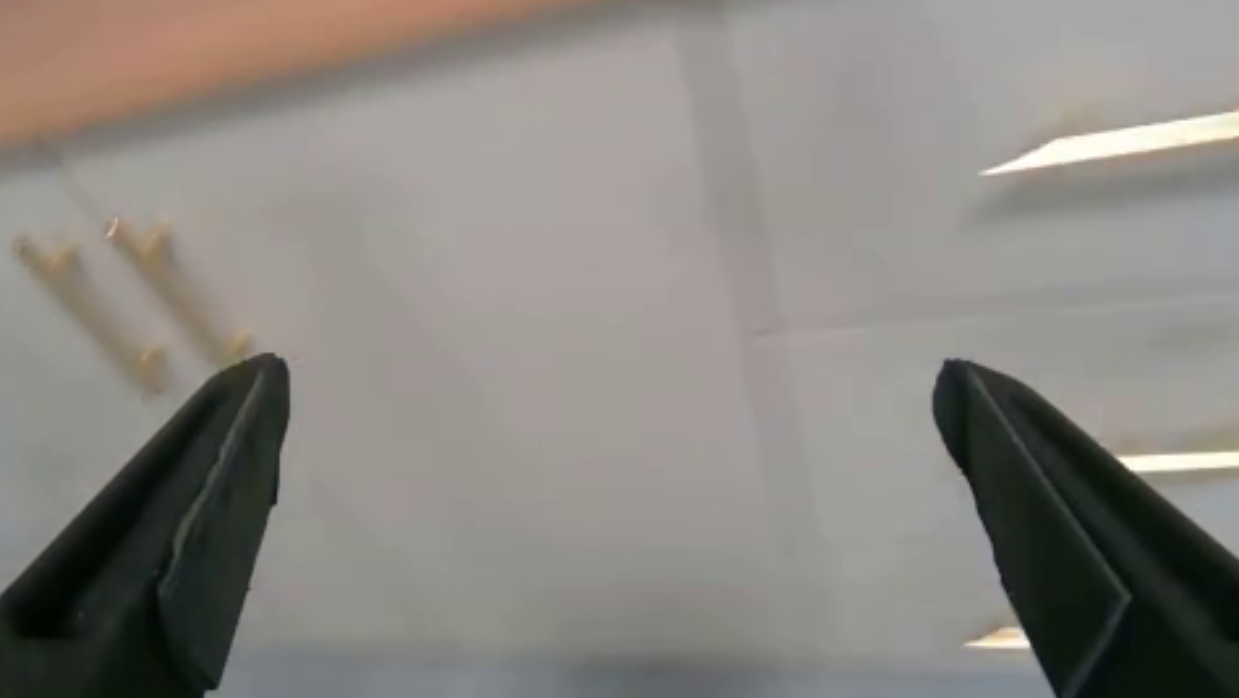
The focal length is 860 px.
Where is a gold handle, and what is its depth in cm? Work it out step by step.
Pixel: (56, 270)
Opposite edges: (47, 253), (165, 383)
Size in pixels = √((165 − 47)² + (383 − 253)²) = 176 px
Real size ≈ 12.4 cm
Depth = focal length × real size ÷ size in pixels = 860 × 12.4 ÷ 176 = 60.6 cm
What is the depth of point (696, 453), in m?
0.638
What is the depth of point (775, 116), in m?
0.435
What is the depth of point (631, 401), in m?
0.608
